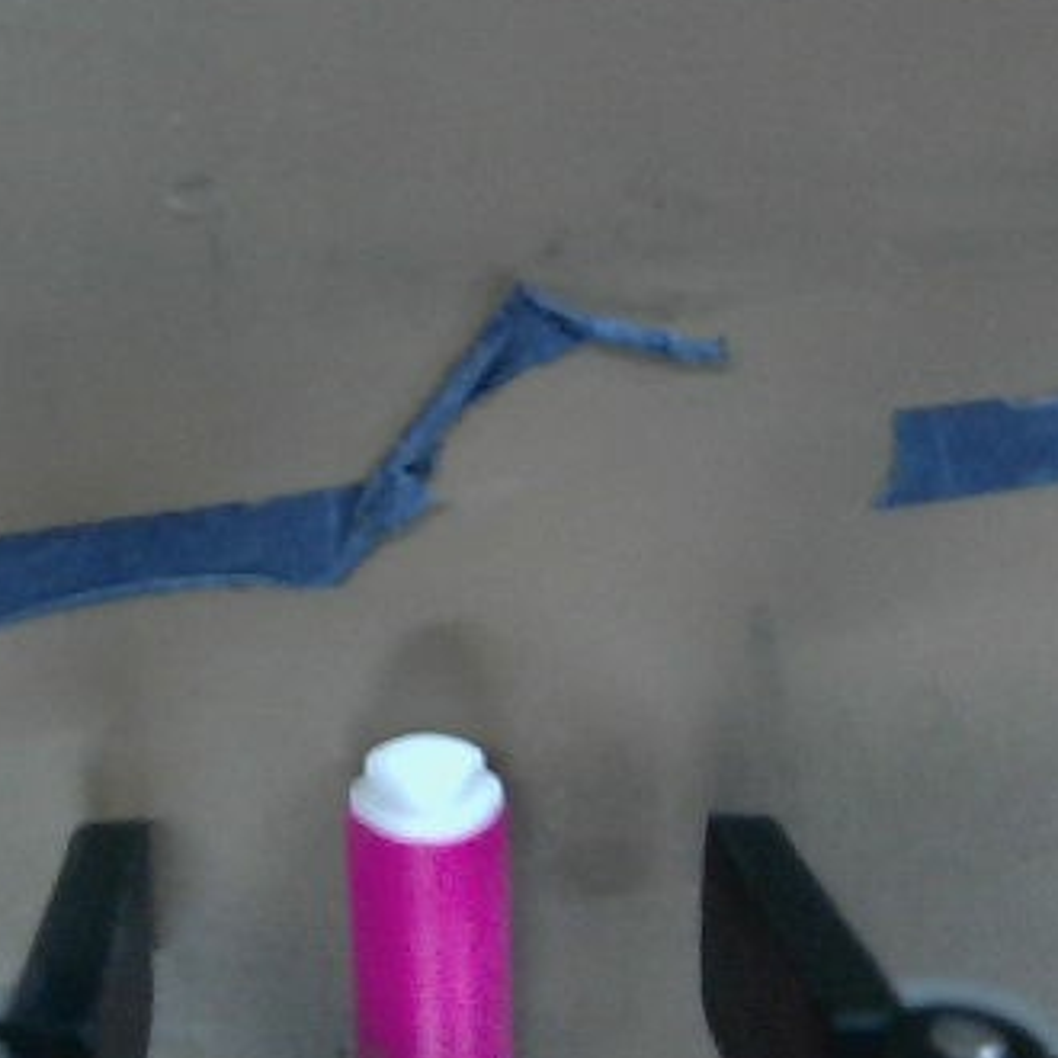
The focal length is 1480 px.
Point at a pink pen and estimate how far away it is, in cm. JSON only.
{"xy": [431, 940], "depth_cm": 14.3}
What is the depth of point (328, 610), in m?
0.150
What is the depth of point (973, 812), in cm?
15.9
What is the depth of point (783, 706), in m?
0.156
